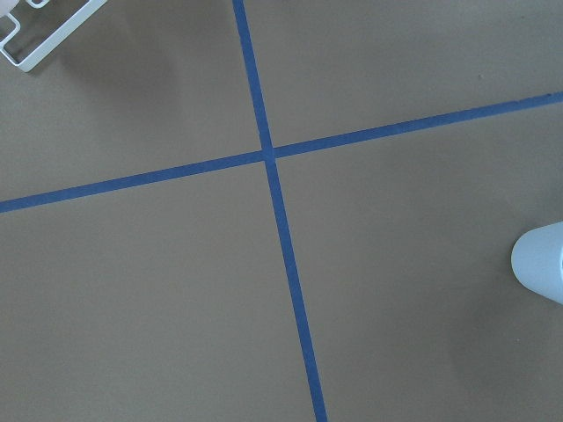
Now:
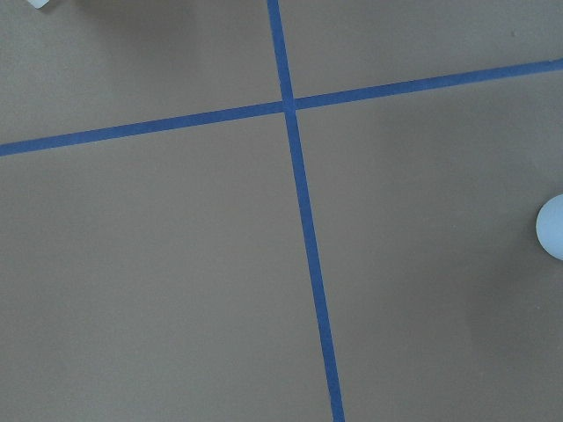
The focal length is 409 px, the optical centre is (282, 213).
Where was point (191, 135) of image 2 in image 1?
[176, 187]
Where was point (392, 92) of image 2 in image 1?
[367, 138]
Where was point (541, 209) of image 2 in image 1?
[515, 244]
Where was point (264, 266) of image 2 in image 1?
[250, 310]
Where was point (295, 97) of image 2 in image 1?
[274, 146]
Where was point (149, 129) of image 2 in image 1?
[136, 183]
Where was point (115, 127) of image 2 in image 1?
[103, 182]
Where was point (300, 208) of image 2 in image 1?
[283, 253]
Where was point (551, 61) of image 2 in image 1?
[518, 101]
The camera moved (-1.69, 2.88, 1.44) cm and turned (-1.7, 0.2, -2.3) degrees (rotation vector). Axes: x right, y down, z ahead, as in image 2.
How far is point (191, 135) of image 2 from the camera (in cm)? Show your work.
In image 1: (176, 187)
Lens distortion: small
With the camera's turn undone = (176, 187) rotated by (1.7, -0.2, 2.3) degrees = (176, 170)
Disparity in y = 170 - 135 = 35 px
Pixels from centre = 170 - 213 = -43 px
Depth = (focal length * move down - pixels from centre * move ahead) / disparity = (409 * 2.88 - (-43) * 1.44) / 35 = (1177.92 - (-61.92)) / 35 = 1239.84 / 35 = 35.4 cm
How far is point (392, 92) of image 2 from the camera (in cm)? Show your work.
In image 1: (367, 138)
Lens distortion: small
With the camera's turn undone = (367, 138) rotated by (1.7, -0.2, 2.3) degrees = (369, 129)
Disparity in y = 129 - 92 = 37 px
Pixels from centre = 129 - 213 = -84 px
Depth = (focal length * move down - pixels from centre * move ahead) / disparity = (409 * 2.88 - (-84) * 1.44) / 37 = (1177.92 - (-120.96)) / 37 = 1298.88 / 37 = 35.1 cm
